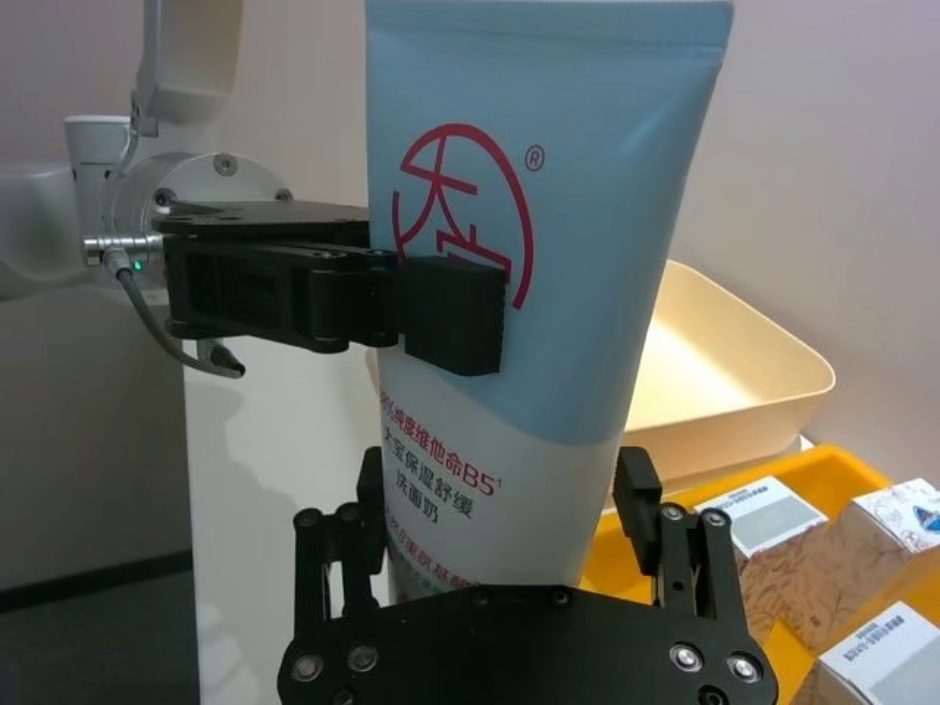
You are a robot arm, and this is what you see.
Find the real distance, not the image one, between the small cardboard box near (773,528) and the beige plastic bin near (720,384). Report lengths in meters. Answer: 0.312m.
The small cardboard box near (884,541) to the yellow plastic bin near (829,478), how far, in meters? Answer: 0.106m.
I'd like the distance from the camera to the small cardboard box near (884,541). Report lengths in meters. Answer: 0.284m.
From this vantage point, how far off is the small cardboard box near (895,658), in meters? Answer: 0.223m.
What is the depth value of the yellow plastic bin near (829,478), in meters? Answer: 0.383m.
